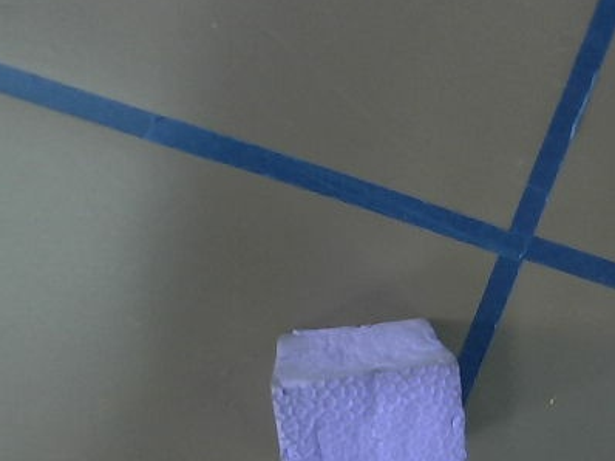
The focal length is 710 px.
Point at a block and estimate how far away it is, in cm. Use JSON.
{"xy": [368, 406], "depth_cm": 22.0}
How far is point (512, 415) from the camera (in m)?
0.289
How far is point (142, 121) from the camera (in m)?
0.256
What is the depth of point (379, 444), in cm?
22.4
